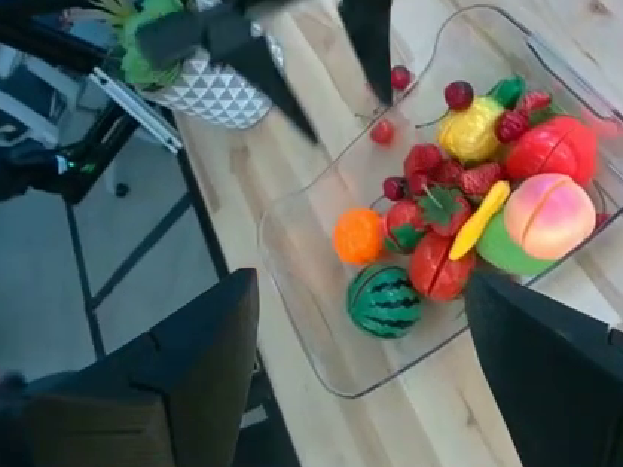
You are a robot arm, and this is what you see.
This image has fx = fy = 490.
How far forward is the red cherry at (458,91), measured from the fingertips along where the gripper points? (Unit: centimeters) 28.0 cm
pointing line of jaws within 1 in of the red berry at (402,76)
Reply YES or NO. NO
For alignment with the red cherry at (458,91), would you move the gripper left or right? Right
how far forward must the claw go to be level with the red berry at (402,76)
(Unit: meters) 0.374 m
